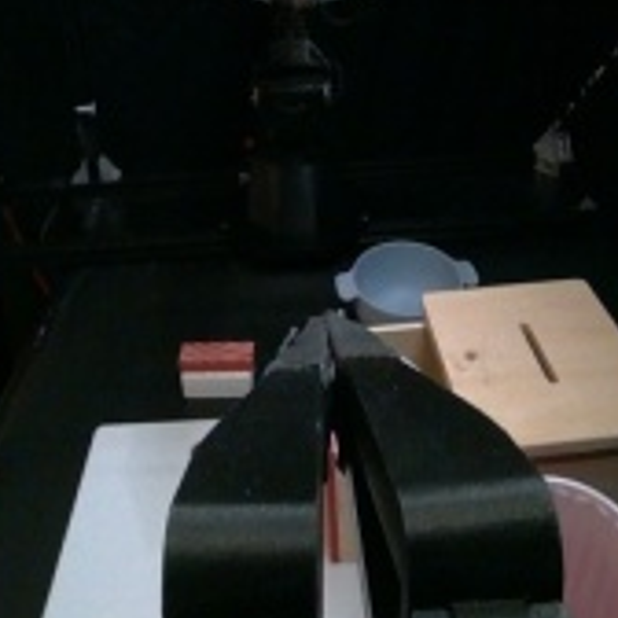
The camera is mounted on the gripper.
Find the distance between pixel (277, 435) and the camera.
roughly 3.5 inches
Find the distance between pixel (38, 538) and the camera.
roughly 18.0 inches
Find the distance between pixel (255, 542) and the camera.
roughly 2.8 inches
